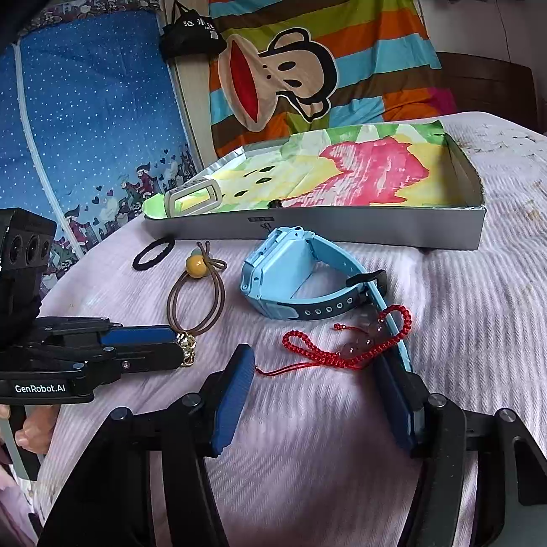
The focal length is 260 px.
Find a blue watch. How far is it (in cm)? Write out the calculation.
Position in the image: (277, 268)
Edge pixels: (242, 273), (385, 273)
Apparent span = 385 - 242 = 143 px
Physical span ~ 7.9 cm
Depth = focal length * physical span / apparent span = 260 * 7.9 / 143 = 14.4 cm
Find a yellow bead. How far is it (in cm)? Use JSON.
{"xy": [195, 266], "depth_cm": 18.1}
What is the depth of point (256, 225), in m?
0.20
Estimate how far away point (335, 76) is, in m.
1.06
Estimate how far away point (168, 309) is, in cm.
17.7
